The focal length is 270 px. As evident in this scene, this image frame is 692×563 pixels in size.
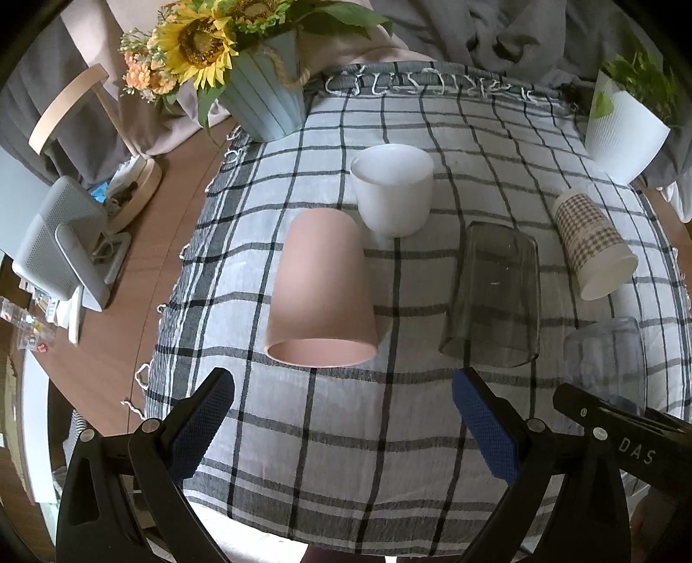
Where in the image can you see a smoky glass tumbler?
(493, 295)

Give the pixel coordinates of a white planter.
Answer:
(623,126)

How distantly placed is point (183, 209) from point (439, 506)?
46.1 cm

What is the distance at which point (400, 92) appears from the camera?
0.342 m

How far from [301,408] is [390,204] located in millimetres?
171

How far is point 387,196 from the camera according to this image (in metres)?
0.184

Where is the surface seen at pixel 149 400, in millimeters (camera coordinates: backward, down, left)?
(-217, 117, 212)

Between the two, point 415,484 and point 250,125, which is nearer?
point 415,484

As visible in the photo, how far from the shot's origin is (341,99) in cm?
36.0

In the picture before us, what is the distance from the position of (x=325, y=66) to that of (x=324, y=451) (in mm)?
535

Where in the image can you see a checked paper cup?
(593, 243)

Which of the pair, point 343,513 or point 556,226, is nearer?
point 343,513

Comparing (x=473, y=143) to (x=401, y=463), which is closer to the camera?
(x=401, y=463)

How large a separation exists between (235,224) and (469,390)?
28.4cm

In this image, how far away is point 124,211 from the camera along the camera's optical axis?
0.335 meters

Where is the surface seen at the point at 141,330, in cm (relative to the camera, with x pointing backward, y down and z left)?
(-26.1, 4.5, 25.3)

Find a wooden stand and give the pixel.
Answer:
(63,106)

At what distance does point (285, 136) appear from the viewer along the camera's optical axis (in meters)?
0.341

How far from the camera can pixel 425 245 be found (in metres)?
0.228

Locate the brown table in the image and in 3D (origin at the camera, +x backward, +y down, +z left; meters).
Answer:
(143, 277), at (-0.295, -0.023, 0.280)

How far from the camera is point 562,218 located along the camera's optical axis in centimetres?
18.3

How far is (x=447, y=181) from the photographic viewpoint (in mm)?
253

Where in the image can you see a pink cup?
(322, 295)
